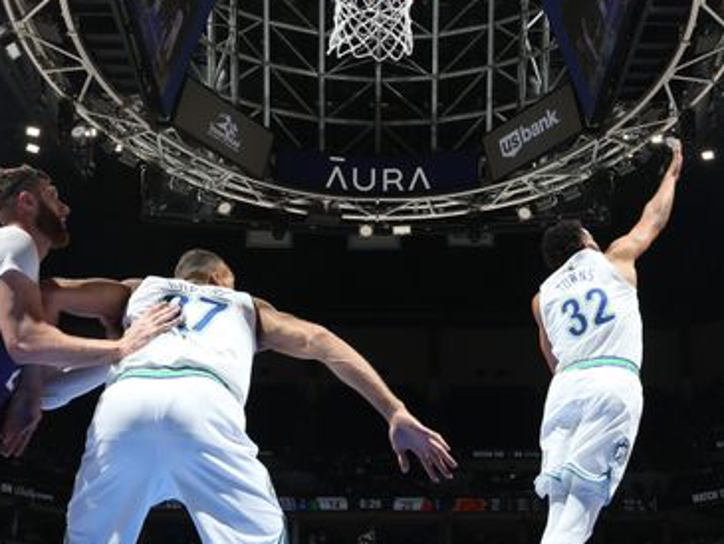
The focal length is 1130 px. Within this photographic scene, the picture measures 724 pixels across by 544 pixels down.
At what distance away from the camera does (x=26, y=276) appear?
13.4 feet

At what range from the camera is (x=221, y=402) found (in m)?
4.10

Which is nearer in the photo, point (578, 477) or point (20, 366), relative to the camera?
point (20, 366)

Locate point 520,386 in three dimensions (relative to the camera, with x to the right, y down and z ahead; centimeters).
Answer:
(558, 402, 3974)

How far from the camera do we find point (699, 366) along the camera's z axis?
39.5 m

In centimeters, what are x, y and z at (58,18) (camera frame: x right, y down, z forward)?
(-442, -368, 1670)

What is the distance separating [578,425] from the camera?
5.67 meters

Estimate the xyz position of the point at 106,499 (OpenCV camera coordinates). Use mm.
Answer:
(-924, 821, 4082)

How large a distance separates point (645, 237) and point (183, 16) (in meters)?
11.1

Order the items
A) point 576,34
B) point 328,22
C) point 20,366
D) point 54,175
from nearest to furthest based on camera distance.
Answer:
point 20,366 < point 576,34 < point 328,22 < point 54,175

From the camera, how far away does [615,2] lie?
14.4m

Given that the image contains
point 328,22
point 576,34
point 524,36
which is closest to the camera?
point 576,34

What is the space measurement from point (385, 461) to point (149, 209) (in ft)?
66.4

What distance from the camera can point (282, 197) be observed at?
20616mm

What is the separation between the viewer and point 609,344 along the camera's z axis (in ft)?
18.8

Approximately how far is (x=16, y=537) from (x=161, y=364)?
3410 centimetres

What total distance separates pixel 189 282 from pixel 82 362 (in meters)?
0.64

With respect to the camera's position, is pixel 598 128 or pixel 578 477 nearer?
pixel 578 477

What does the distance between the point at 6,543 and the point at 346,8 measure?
2503cm

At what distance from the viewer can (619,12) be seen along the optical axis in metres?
14.4

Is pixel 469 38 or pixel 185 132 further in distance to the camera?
pixel 469 38

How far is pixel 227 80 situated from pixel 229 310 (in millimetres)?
19209

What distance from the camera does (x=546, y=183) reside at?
1998 cm
